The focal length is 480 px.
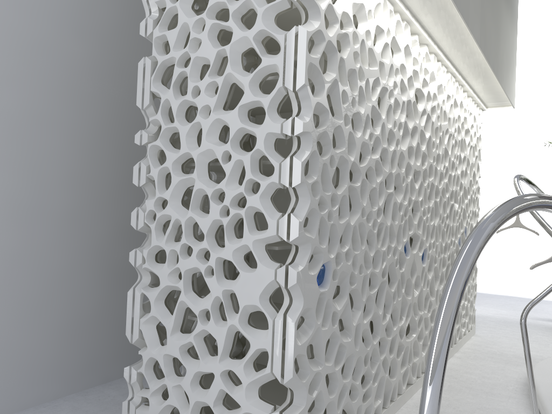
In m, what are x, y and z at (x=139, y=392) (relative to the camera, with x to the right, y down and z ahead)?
(-0.86, 1.18, 3.04)

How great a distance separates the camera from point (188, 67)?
2.88 meters

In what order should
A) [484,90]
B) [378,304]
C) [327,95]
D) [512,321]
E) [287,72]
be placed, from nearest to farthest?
1. [287,72]
2. [327,95]
3. [378,304]
4. [484,90]
5. [512,321]

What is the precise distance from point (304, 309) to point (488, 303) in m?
7.84

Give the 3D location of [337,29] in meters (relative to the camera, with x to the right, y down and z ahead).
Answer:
(0.35, -1.02, 2.74)

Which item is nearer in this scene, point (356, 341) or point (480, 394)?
point (356, 341)

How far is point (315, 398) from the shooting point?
263 cm

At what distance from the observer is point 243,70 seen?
2.77m

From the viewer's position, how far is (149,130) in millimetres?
3105

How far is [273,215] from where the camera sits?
8.32ft

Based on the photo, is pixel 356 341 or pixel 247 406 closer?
pixel 247 406

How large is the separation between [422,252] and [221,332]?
236 cm

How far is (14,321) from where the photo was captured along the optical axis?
351cm

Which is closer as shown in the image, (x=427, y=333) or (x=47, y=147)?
(x=47, y=147)

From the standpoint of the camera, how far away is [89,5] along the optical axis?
3.95 metres

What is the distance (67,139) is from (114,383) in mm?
2140

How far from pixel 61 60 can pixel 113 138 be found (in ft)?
2.47

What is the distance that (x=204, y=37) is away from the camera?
2821mm

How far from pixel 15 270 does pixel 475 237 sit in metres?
3.25

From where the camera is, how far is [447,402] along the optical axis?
13.4 feet

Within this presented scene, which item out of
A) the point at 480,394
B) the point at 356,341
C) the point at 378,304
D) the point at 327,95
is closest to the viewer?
the point at 327,95

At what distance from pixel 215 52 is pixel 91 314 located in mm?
2530

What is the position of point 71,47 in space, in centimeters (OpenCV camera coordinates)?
(-164, -128, 383)
